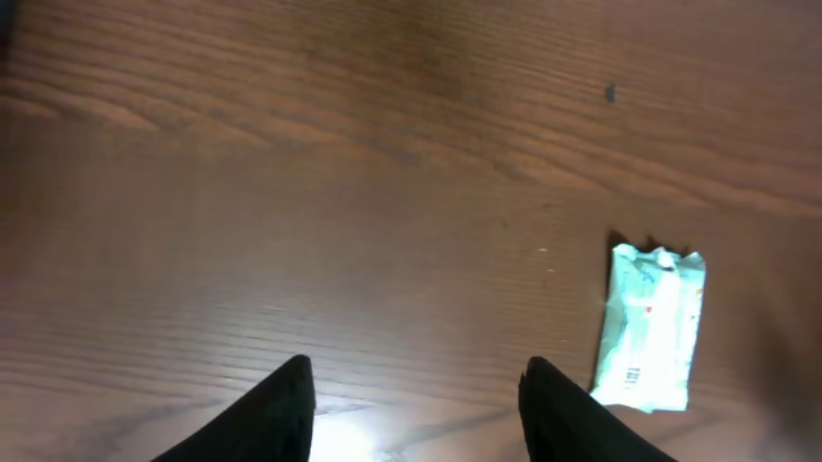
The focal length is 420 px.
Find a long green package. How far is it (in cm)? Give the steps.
Position in the image: (658, 277)
Endpoints: (637, 408), (662, 248)
Span in pixels = √((662 - 637)² + (408 - 248)²) = 162 px
True span ≈ 13.0 cm
Distance from the camera = focal length × true span / span in pixels = 420 × 13.0 / 162 = 33.7 cm
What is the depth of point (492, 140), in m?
0.325
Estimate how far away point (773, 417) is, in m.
0.373
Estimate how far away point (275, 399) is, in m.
0.073
